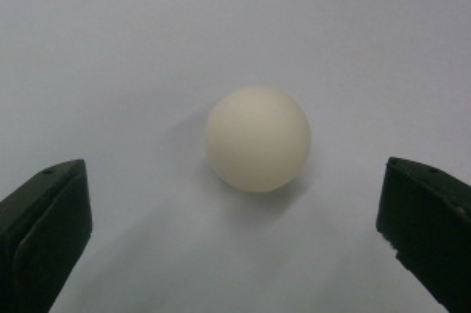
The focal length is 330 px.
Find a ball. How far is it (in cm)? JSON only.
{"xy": [258, 138], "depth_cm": 10.8}
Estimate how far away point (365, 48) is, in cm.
19.5
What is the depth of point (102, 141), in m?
0.14
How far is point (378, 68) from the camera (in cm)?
18.5
